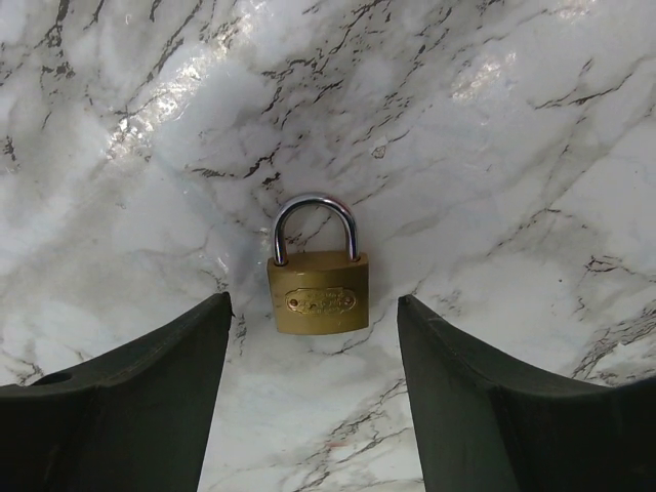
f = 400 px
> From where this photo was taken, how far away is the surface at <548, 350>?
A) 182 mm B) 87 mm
A)
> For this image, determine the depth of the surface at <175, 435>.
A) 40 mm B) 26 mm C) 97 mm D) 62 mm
C)
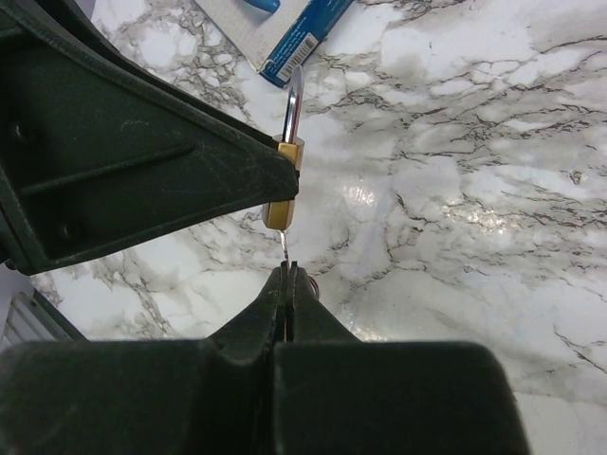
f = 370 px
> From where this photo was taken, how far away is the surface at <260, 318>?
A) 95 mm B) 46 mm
A)
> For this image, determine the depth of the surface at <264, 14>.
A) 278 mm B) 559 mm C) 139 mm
A)
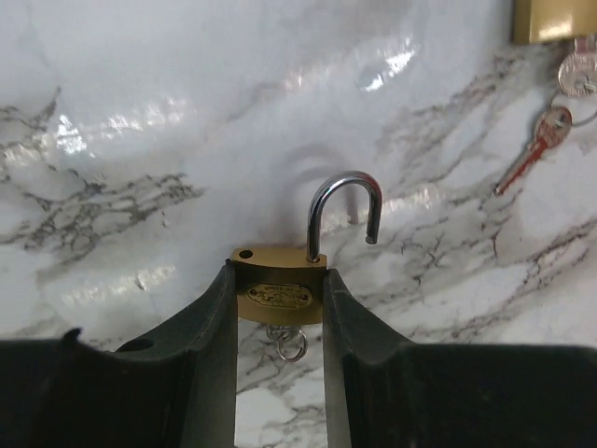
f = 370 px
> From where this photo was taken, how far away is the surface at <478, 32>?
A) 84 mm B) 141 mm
B)
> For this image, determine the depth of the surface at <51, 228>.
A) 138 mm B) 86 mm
A)
